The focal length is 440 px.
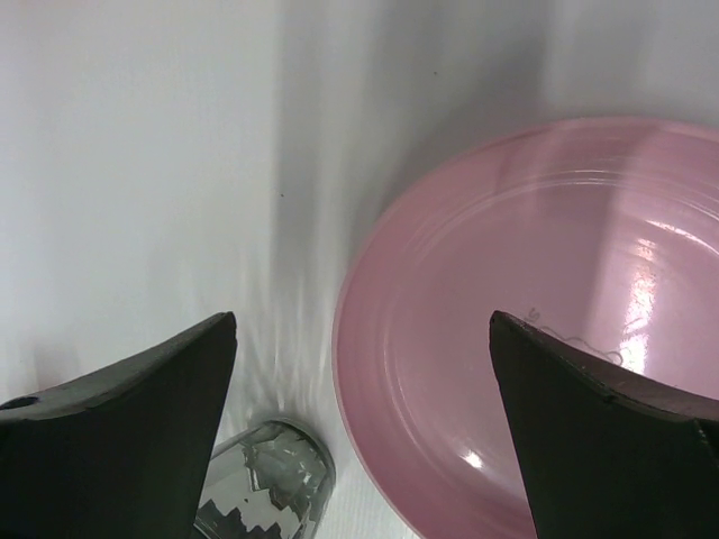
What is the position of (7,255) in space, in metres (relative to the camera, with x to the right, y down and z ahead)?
(-0.279, -0.013, 0.338)

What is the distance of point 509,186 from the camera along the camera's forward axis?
0.565ft

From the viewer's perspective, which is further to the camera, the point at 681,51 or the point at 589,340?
the point at 589,340

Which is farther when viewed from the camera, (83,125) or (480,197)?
(83,125)

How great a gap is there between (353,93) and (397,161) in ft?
0.12

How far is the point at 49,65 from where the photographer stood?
0.910ft

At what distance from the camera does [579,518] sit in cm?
8.8

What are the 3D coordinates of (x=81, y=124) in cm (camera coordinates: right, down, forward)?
(-18.0, -9.4, 27.6)

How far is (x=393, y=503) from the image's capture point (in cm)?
20.5

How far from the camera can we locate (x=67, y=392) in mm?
81

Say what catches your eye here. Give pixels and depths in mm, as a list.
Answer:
- pink plate (551, 270): 179 mm

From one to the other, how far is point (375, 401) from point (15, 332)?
32.5cm

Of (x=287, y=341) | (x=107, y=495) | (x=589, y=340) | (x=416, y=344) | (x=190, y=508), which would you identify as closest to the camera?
(x=107, y=495)

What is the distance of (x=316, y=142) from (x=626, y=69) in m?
0.13

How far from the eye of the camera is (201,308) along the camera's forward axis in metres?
0.27

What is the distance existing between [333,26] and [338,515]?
0.26 meters

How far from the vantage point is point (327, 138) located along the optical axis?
8.29 inches

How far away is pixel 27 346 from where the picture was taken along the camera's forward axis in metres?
0.35
